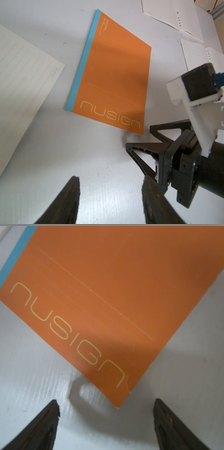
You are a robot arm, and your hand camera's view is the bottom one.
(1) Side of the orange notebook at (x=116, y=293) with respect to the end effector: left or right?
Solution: right
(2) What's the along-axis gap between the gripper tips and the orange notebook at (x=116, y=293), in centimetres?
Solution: 4.2 centimetres
